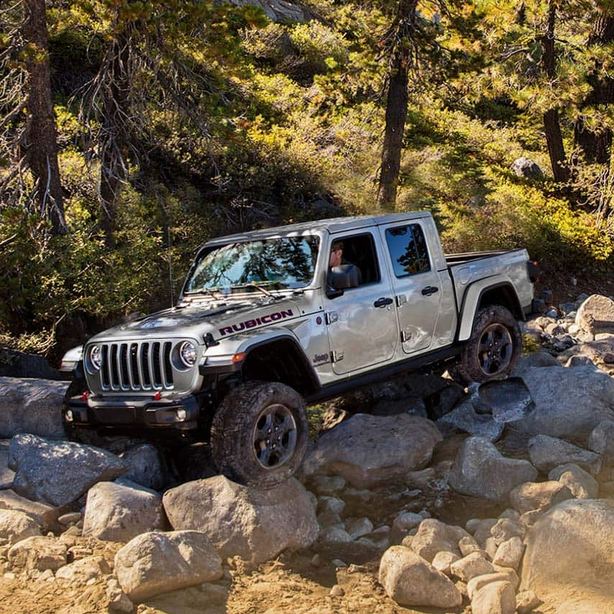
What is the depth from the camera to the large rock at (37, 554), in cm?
523.8
